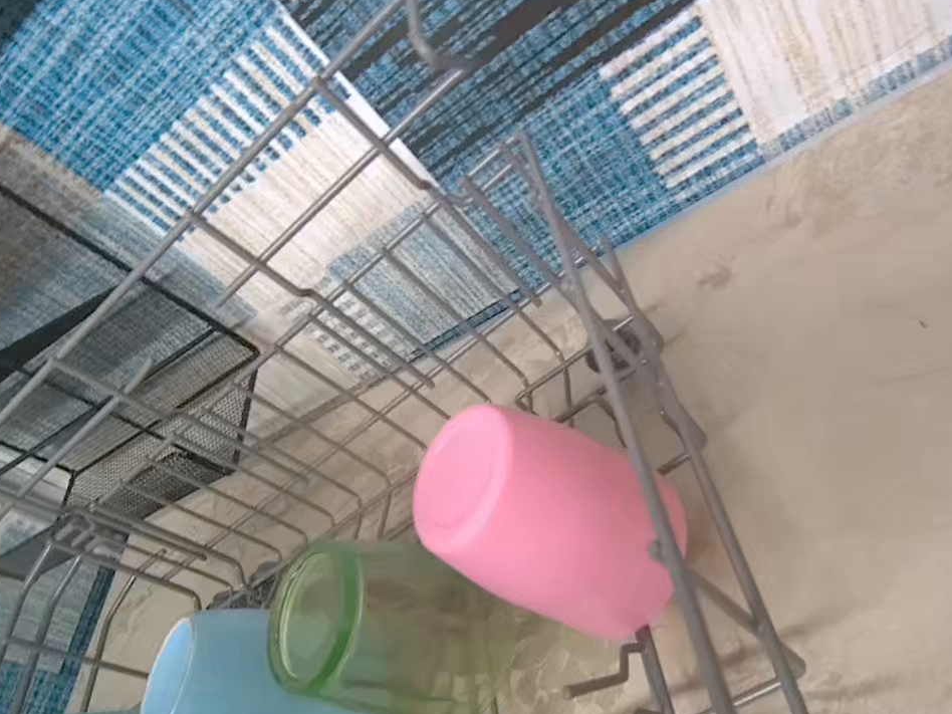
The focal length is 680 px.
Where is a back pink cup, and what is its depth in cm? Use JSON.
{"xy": [530, 509], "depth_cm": 24.9}
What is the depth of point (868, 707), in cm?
27.8
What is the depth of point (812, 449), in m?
0.346
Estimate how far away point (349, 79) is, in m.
0.458
